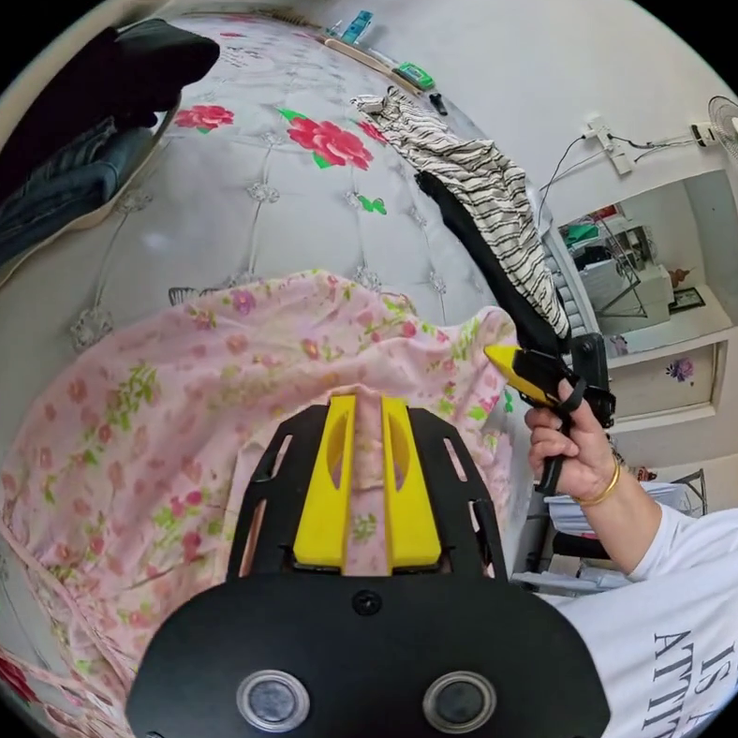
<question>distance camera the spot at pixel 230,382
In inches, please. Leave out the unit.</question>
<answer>5.1</answer>
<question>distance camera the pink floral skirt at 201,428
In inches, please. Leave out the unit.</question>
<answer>4.6</answer>
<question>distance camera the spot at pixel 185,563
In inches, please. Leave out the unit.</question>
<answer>3.5</answer>
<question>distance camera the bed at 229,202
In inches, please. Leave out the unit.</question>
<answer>7.4</answer>
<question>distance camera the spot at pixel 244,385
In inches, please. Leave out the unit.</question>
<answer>5.2</answer>
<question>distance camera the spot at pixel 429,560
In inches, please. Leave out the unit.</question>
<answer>2.2</answer>
